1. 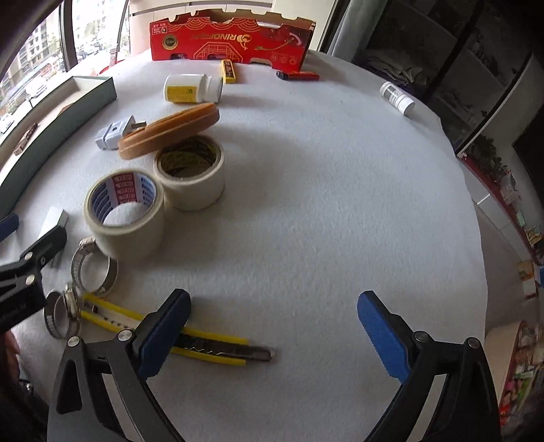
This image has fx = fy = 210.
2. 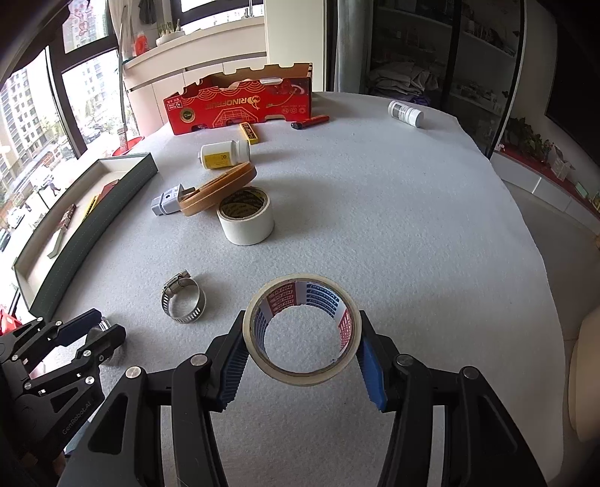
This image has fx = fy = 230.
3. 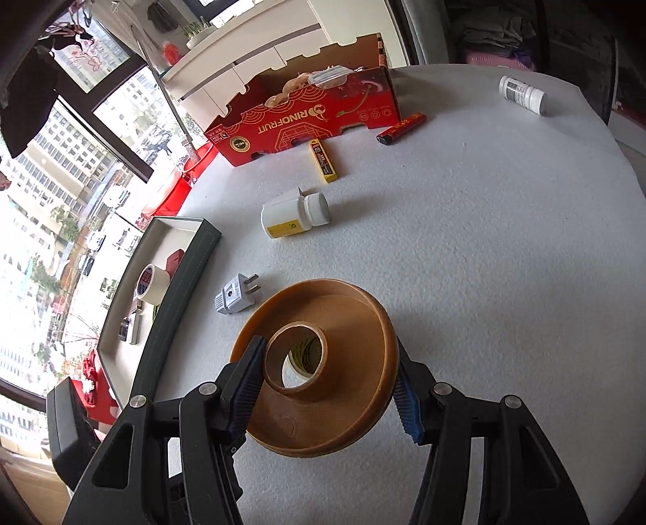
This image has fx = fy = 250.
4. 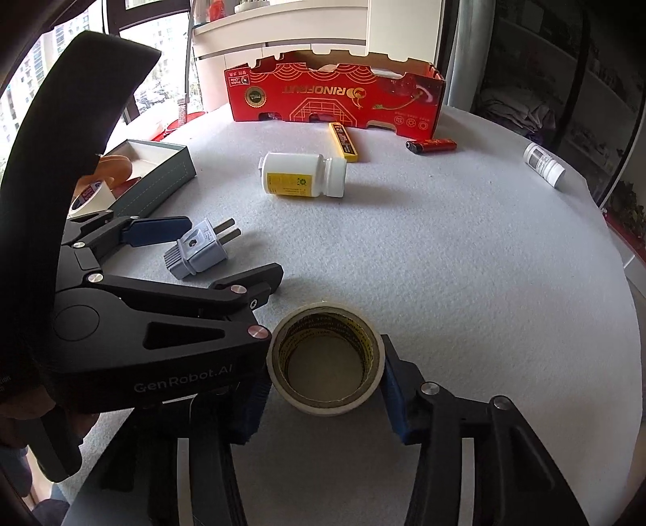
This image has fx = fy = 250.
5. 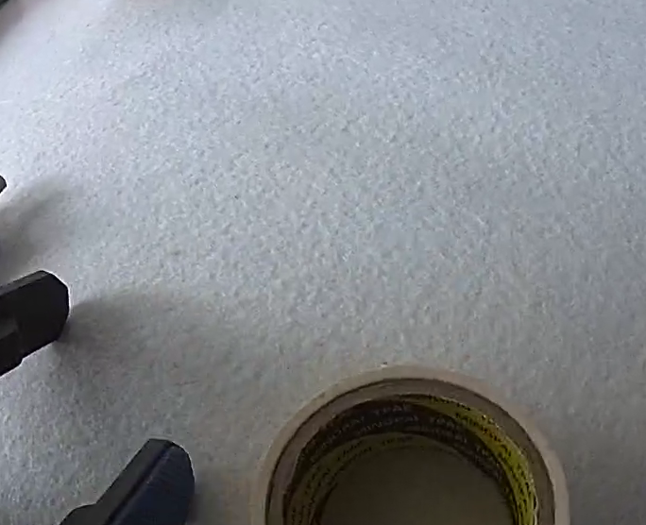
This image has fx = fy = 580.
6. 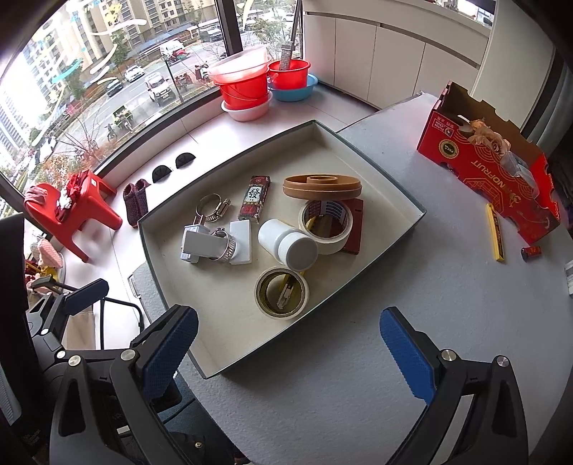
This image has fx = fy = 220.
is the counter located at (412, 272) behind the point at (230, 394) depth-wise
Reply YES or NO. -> YES.
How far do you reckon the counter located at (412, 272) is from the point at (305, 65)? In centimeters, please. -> Around 151.3 cm, point to point.
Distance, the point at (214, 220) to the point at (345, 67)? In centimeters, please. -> roughly 142.2 cm
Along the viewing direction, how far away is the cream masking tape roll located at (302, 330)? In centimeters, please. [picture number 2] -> That's 15.7 cm.
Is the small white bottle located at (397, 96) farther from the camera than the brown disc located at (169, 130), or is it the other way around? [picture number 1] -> The small white bottle is further away.
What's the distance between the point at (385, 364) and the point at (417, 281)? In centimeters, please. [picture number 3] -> Roughly 11.5 cm.
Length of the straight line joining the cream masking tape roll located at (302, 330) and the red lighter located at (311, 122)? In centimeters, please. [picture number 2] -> Roughly 34.9 cm.
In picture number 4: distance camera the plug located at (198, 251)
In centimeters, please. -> Estimated at 14.3 cm.
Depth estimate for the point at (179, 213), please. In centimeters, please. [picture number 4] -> 19.0 cm or so.
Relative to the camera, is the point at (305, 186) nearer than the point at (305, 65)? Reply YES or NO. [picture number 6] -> YES.
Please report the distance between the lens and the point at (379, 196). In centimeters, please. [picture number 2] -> It's 23.9 cm away.
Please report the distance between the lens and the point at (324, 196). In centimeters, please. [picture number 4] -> That's 19.6 cm.
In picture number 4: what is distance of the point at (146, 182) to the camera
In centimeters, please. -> 17.0 cm, roughly.
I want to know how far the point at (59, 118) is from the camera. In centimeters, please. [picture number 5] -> It's roughly 20.1 cm from the lens.
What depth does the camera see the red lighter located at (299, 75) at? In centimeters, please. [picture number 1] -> Estimated at 25.8 cm.
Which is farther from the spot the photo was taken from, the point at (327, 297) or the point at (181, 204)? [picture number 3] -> The point at (181, 204), I'd say.
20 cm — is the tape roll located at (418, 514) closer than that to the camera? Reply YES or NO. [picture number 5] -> YES.
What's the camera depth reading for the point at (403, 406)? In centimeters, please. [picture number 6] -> 16.2 cm or so.
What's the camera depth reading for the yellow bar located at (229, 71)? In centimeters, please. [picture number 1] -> The depth is 22.8 cm.
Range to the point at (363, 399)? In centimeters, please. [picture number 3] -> The depth is 8.3 cm.
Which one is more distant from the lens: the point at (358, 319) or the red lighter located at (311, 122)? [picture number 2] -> That's the red lighter located at (311, 122).
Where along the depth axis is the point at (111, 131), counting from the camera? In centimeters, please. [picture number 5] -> 19.0 cm.
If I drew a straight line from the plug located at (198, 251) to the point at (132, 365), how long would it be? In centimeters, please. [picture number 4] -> Roughly 10.8 cm in a straight line.
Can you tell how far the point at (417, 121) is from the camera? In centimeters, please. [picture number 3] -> Roughly 25.5 cm from the viewpoint.
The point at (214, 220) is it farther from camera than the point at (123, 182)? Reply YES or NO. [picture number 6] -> NO.
